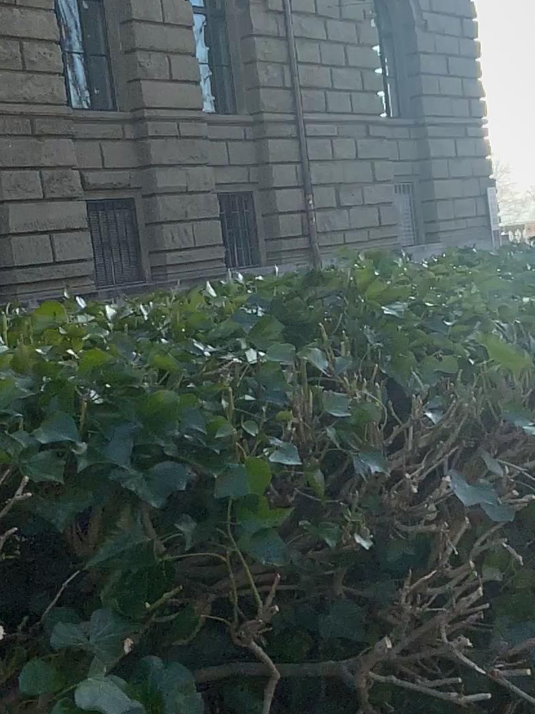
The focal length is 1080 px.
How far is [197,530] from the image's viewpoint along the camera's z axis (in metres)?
1.08

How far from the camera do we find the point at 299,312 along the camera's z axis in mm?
1544

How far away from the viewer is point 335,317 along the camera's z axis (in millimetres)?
1543

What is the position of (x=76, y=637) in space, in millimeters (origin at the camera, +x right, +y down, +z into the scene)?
(-156, 229, 902)

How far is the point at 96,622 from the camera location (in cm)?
92

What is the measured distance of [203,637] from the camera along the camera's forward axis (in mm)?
1288

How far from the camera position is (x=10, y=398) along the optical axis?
104 centimetres

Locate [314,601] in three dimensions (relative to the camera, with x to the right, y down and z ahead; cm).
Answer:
(6, 32, 144)

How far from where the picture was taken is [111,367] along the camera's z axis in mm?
1147

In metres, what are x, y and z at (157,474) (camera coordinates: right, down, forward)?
(-0.10, 0.11, 1.04)

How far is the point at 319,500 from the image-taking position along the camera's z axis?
1256 millimetres

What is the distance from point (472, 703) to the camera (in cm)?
141
